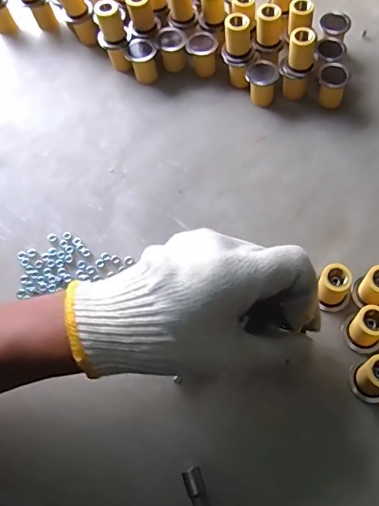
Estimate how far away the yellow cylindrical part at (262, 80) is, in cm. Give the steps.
Opposite edges: (262, 59), (262, 107)
Actual span ≈ 4.6 cm
Apparent span = 107 - 59 = 48 px
Focal length ≈ 440 px
Distance from the camera = focal length * actual span / apparent span = 440 * 4.6 / 48 = 42.2 cm
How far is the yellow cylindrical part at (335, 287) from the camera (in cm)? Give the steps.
Opposite edges: (335, 263), (335, 311)
Actual span ≈ 3.6 cm
Apparent span = 311 - 263 = 48 px
Distance from the camera = focal length * actual span / apparent span = 440 * 3.6 / 48 = 33.0 cm
